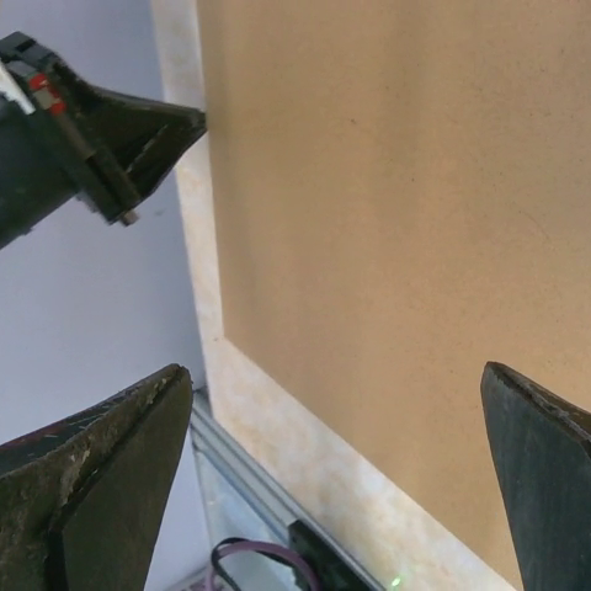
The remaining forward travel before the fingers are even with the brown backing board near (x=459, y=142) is 11 cm.
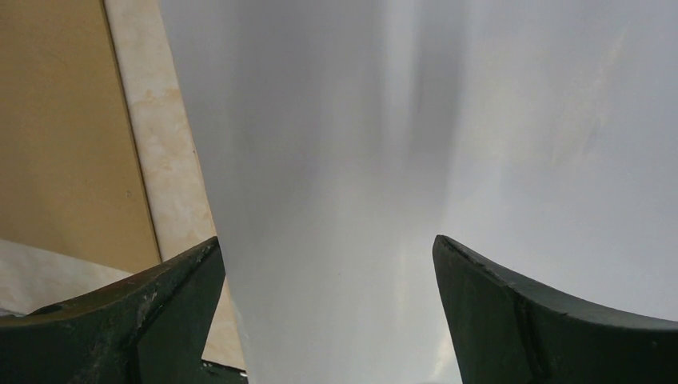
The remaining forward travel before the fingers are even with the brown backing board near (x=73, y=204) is 11 cm.
